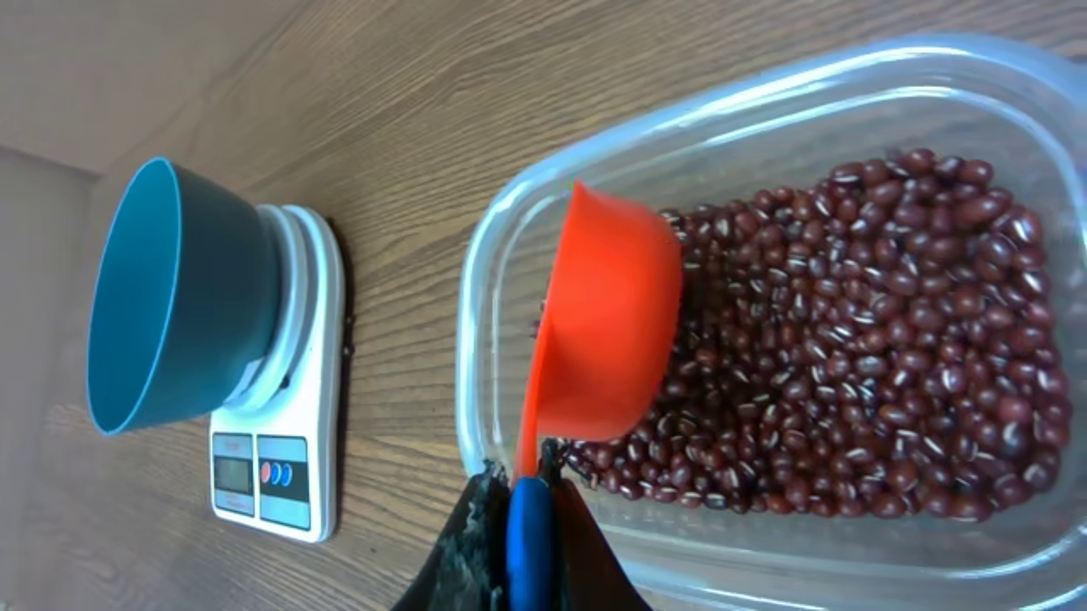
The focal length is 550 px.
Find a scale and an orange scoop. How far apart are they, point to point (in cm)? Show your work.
Scale: pixel (274, 421), depth ≈ 35.5 cm
Orange scoop: pixel (617, 274), depth ≈ 11.5 cm
Difference across the image ≈ 20.5 cm
Depth difference = 35.5 − 11.5 = 24.0 cm
Distance = √(difference across the image² + depth difference²) = √(20.5² + 24.0²) = 31.6 cm
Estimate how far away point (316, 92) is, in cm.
44.6
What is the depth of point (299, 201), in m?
0.432
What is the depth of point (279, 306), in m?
0.334
